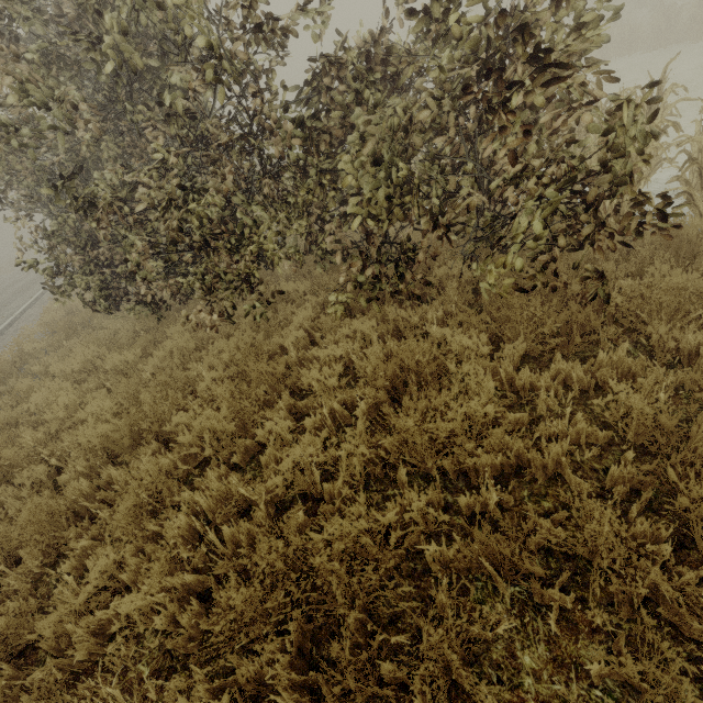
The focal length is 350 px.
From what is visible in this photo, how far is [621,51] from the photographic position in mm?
21281

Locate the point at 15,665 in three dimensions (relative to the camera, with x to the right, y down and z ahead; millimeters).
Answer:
(-2851, 2664, 2986)

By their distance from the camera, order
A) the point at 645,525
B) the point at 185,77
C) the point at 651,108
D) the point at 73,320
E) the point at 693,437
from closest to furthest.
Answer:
the point at 645,525, the point at 693,437, the point at 185,77, the point at 651,108, the point at 73,320

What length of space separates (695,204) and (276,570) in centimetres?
635

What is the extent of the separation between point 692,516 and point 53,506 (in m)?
5.30

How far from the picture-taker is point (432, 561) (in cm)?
241

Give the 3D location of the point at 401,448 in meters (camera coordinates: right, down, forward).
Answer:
(0.44, 0.87, 3.13)

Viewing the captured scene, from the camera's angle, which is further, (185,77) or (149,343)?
(149,343)

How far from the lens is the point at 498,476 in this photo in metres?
2.99

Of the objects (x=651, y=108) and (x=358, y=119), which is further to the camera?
(x=651, y=108)

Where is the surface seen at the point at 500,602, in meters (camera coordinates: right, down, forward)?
(0.98, 1.65, 2.31)

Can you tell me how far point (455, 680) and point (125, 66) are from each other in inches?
279

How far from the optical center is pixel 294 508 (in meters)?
3.36

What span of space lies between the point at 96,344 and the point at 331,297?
5045 mm

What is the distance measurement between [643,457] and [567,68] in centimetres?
316

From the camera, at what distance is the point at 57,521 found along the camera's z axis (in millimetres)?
3789

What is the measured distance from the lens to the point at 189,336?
5.97m

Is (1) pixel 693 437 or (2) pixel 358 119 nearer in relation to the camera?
(1) pixel 693 437

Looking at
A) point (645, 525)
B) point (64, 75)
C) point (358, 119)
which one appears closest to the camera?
point (645, 525)

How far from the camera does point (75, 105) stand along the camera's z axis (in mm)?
3795

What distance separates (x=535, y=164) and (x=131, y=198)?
6.21 m

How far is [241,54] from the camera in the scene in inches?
133

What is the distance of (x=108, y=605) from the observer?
9.91 feet
